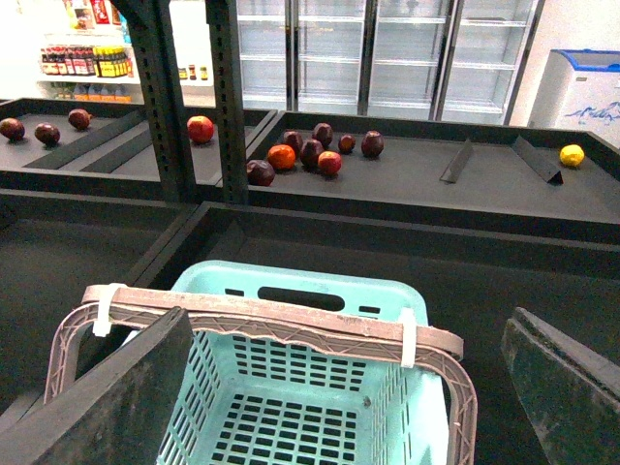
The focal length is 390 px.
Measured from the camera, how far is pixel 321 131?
141.1 centimetres

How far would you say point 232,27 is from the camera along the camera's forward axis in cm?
68.7

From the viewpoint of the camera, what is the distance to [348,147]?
1398 millimetres

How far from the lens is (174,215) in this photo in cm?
89.2

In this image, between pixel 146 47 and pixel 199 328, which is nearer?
pixel 199 328

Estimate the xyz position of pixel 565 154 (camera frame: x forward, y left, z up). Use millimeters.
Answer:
(1322, -884, 285)

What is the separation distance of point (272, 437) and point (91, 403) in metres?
0.473

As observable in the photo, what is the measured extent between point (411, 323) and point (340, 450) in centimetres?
31.1

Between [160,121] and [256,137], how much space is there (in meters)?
0.518

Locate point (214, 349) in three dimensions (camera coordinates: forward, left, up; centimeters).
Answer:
(51.3, 12.6, -14.9)

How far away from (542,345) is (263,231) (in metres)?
0.808

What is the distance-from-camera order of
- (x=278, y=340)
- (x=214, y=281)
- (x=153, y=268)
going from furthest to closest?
(x=153, y=268) → (x=214, y=281) → (x=278, y=340)

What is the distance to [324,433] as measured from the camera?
494 millimetres

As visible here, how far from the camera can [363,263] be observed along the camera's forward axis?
0.810 m

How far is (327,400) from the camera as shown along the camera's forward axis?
1.748 ft

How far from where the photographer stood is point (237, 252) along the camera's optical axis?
2.764 feet

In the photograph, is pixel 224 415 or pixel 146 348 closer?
pixel 146 348

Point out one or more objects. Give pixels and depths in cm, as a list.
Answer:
- brown swing handle (272,325): 25.3 cm
